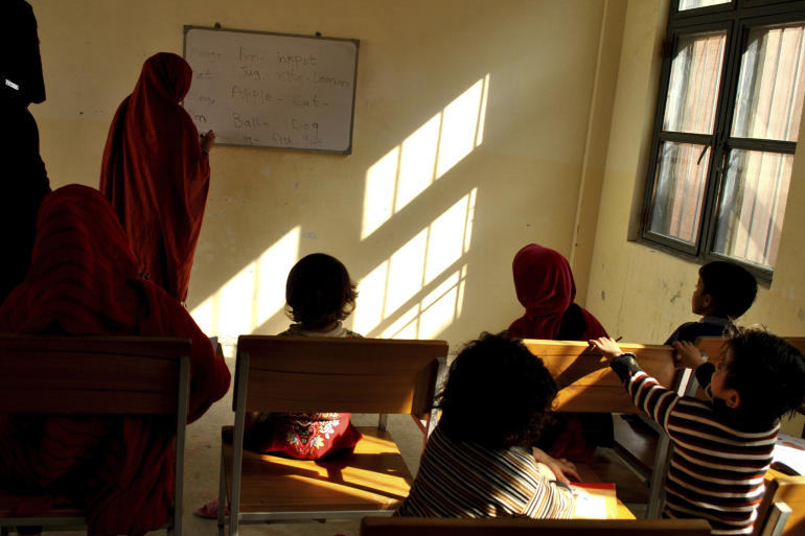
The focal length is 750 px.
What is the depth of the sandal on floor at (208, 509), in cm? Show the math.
Edge pixels: (193, 512), (218, 512)
Real span ≈ 8.5 cm
Span in pixels = 218 - 193 = 25 px
Distance = focal length × real span / span in pixels = 750 × 8.5 / 25 = 255.0 cm
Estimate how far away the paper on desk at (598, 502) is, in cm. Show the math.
Edge pixels: (575, 501), (618, 501)
Real span ≈ 8.6 cm
Span in pixels = 618 - 575 = 43 px
Distance = focal length × real span / span in pixels = 750 × 8.6 / 43 = 150.0 cm
